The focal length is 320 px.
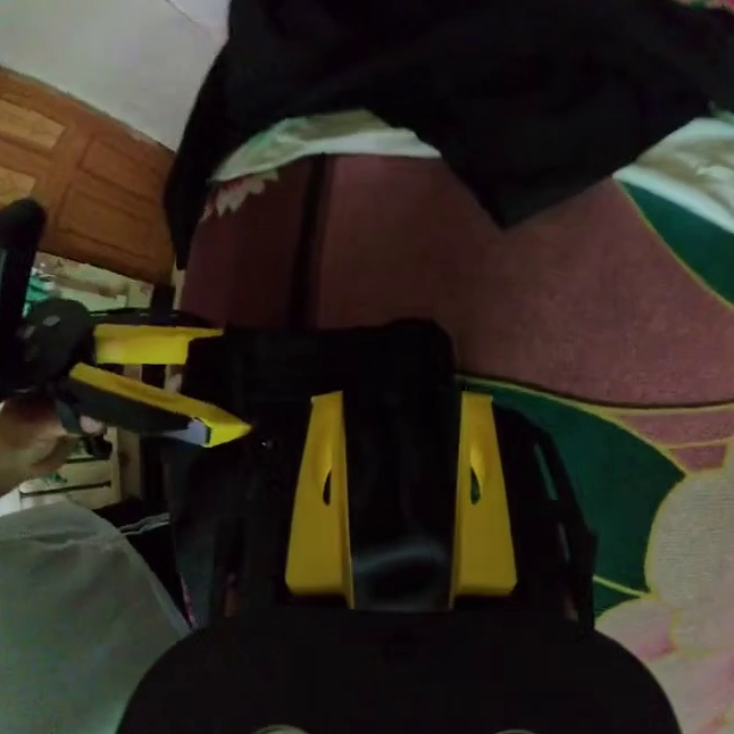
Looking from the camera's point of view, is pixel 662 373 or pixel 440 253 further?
pixel 440 253

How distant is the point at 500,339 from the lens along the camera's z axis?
0.18m

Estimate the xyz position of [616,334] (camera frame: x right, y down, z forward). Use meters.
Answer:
(0.147, -0.023, 0.155)

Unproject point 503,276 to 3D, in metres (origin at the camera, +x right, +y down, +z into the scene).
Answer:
(0.085, -0.058, 0.187)

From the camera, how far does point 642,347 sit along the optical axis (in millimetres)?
148

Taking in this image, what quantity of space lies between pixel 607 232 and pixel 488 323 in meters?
0.11

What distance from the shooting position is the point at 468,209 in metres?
0.20

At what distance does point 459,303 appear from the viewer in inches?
7.71

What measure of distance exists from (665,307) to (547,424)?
0.11 m

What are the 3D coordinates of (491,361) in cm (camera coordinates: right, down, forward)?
(7.4, -0.4, 18.3)

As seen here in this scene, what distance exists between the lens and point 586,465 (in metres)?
0.15

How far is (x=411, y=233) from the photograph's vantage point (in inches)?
8.49

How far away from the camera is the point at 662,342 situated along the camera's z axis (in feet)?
0.47

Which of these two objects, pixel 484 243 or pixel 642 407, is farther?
pixel 484 243

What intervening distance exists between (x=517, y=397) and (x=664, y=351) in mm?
100

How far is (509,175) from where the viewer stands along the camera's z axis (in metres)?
0.18

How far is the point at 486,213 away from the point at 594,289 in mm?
87

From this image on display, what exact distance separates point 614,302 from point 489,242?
88 mm

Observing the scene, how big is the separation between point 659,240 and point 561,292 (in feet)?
0.29

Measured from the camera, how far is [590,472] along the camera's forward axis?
15.0 cm

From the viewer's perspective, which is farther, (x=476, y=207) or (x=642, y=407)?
(x=476, y=207)
